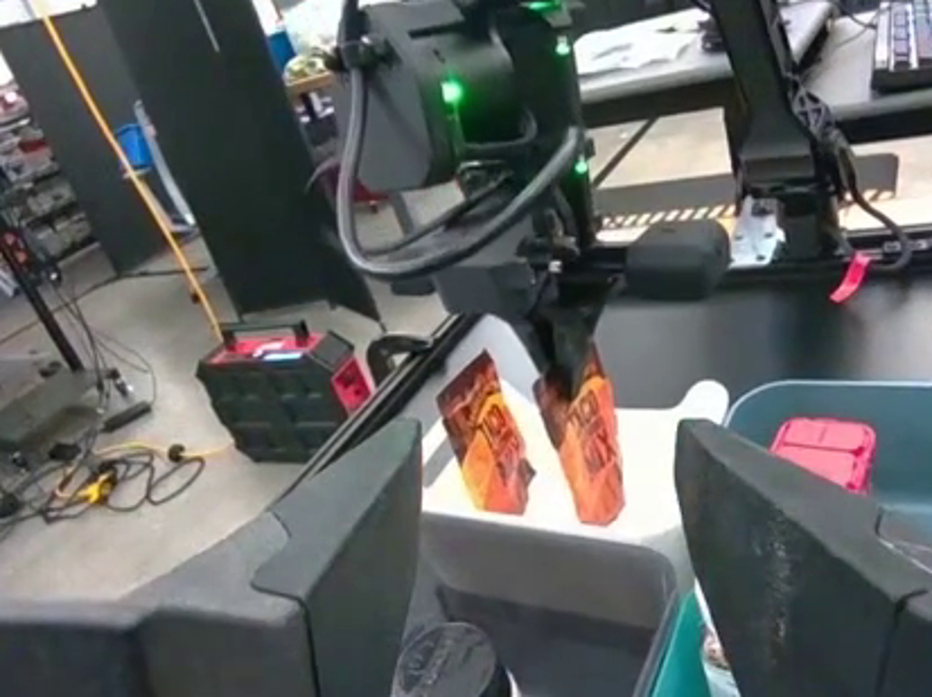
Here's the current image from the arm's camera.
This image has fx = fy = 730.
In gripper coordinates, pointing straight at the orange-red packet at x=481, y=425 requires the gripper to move down.
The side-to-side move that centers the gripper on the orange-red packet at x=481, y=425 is 1.3 cm to the left.
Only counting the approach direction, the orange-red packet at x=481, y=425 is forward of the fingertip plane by 33.7 cm.
